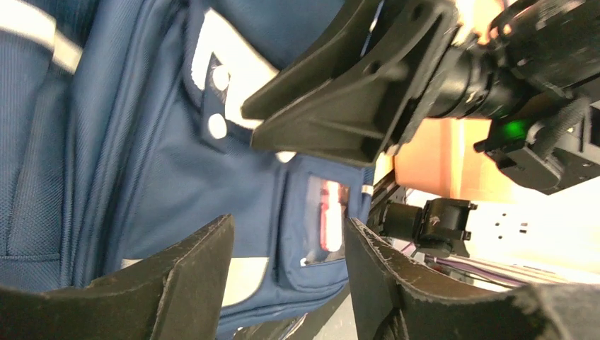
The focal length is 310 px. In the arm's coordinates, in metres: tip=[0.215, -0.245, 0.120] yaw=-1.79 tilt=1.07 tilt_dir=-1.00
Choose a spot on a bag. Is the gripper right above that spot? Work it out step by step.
Bag: pixel (130, 161)
Where the gripper would land: (199, 197)
Offset right in the image ≈ -0.042 m
Offset up in the image ≈ 0.028 m
Image right, in the arm's axes = (cos(yaw), sin(yaw)) = (cos(-1.79), sin(-1.79)) = (-0.217, -0.976)
Image up, in the arm's axes = (-sin(yaw), cos(yaw)) = (0.976, -0.217)
Move = offset right * image right + offset up * image up = -0.042 * (-0.217, -0.976) + 0.028 * (0.976, -0.217) = (0.036, 0.035) m
Goal = tip + move = (0.215, -0.245) + (0.036, 0.035) = (0.251, -0.210) m
Length of the move = sqrt(0.036^2 + 0.035^2) = 0.050 m
Lined up (within 0.02 m)? 0.050 >= 0.02, so no
